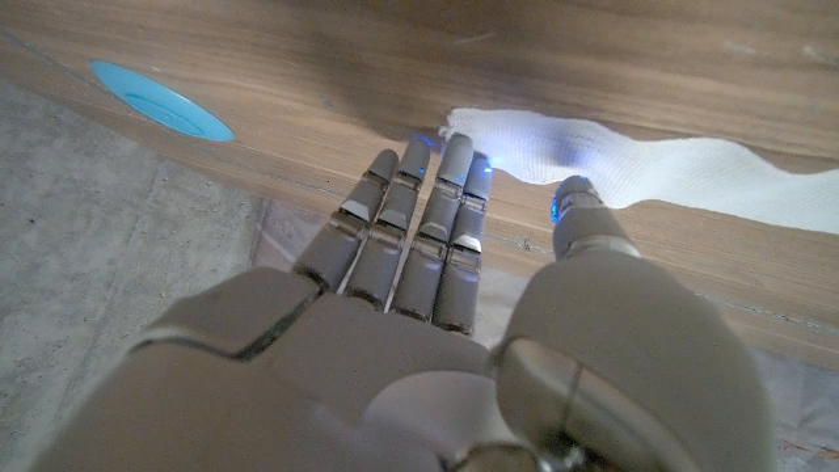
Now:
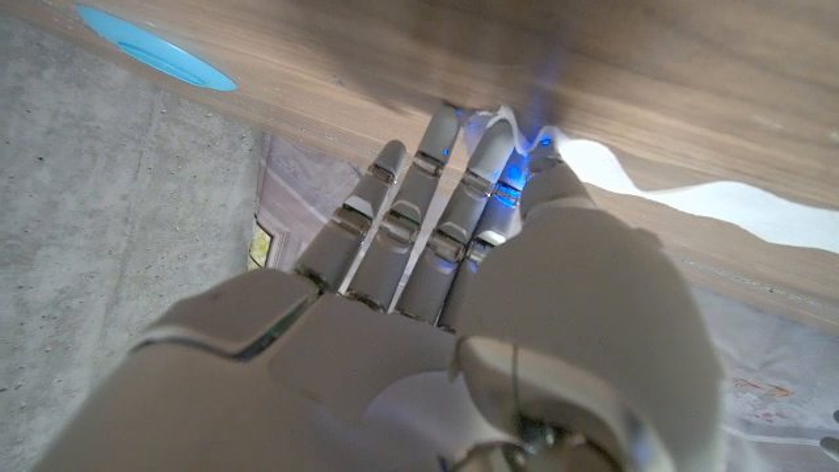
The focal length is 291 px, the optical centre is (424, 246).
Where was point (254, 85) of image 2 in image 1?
[250, 130]
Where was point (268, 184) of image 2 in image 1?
[261, 246]
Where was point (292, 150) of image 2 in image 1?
[289, 213]
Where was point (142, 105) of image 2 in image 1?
[145, 173]
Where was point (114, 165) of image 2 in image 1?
[107, 229]
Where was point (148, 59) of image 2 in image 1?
[151, 110]
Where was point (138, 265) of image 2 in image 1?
[114, 334]
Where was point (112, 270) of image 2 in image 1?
[83, 340]
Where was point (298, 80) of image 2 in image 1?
[288, 111]
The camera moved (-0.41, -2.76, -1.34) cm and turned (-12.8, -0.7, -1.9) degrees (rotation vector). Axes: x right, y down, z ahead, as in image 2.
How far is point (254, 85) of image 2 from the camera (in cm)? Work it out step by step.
Match in image 1: (250, 130)
Lens distortion: small, but non-square pixels can throw off triangulation
Depth ~ 23.3 cm
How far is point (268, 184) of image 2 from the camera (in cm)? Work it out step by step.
Match in image 1: (261, 246)
Lens distortion: small
Without the rotation = (261, 246) rotated by (12.8, 0.7, 1.9) degrees = (262, 175)
Disparity in y = 175 - 184 = -9 px, too small to triangulate
Depth ~ 68.3 cm
